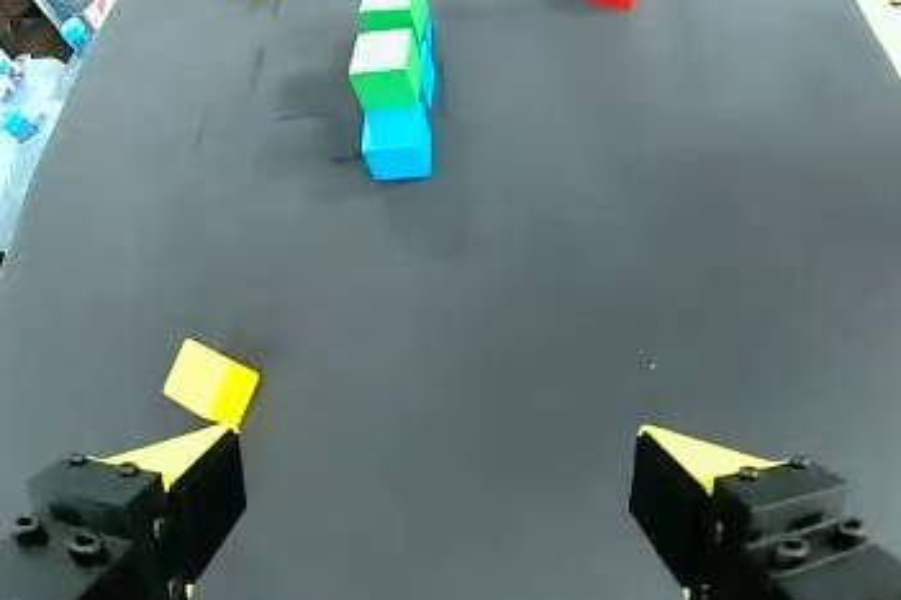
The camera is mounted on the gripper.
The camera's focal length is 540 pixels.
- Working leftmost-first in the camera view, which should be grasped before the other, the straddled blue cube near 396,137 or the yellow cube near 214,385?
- The yellow cube
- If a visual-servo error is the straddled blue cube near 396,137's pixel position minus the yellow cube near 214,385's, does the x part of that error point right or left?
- Right
